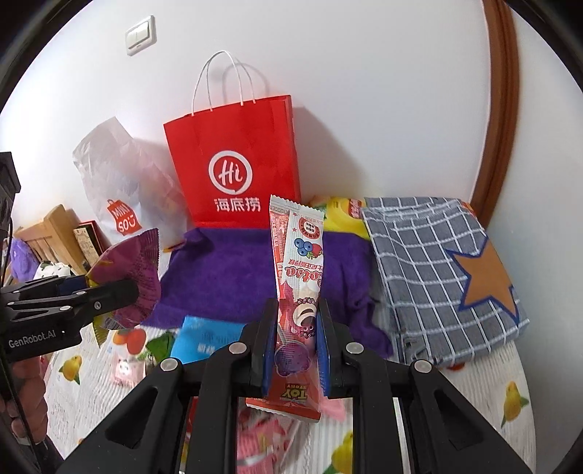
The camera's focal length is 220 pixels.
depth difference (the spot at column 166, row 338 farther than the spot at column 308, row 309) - 14.6 cm
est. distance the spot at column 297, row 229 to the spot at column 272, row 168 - 25.7 cm
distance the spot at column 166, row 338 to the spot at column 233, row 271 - 17.5 cm
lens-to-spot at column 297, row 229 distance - 12.5 cm
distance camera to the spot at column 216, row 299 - 34.4 cm
